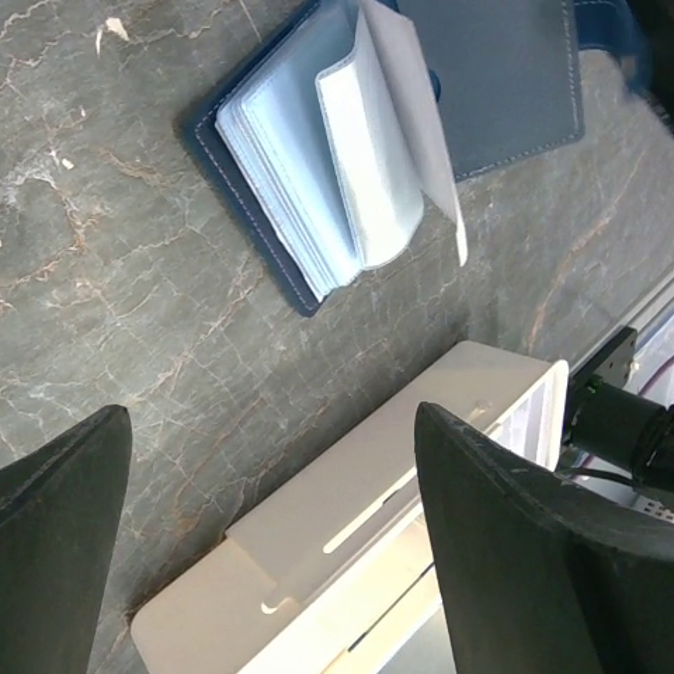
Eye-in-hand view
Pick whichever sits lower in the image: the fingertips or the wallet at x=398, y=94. the fingertips
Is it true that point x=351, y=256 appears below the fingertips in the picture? no
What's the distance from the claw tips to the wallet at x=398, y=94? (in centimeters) around 12.8 centimeters
